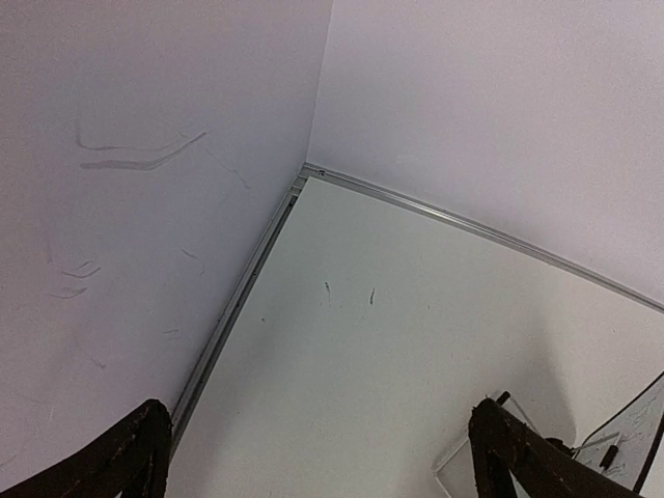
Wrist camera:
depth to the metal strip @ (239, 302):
44.3 cm
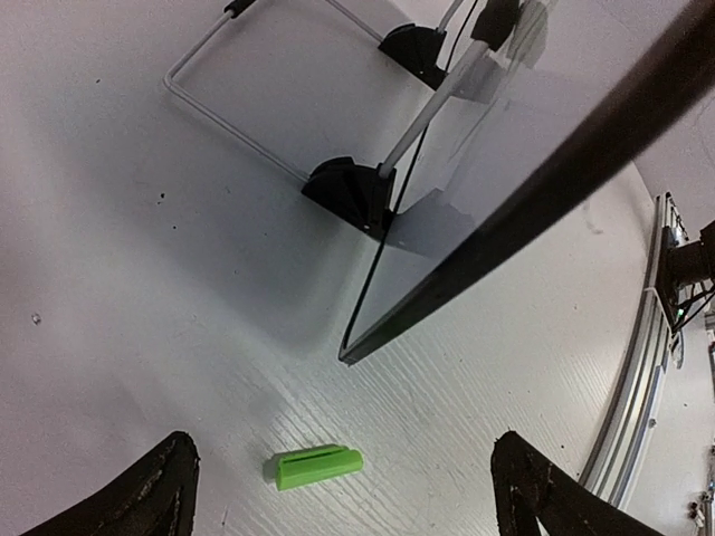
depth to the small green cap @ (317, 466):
15.4 cm
